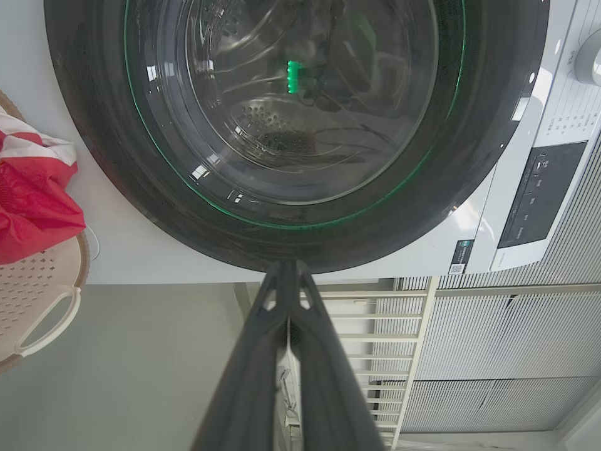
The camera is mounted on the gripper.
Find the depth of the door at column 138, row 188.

I'd say 37 cm.

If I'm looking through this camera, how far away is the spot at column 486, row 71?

Approximately 31 cm.

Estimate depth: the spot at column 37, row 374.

It's roughly 48 cm from the lens.

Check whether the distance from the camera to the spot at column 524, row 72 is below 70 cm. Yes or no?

yes

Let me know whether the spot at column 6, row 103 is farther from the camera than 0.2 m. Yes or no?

yes

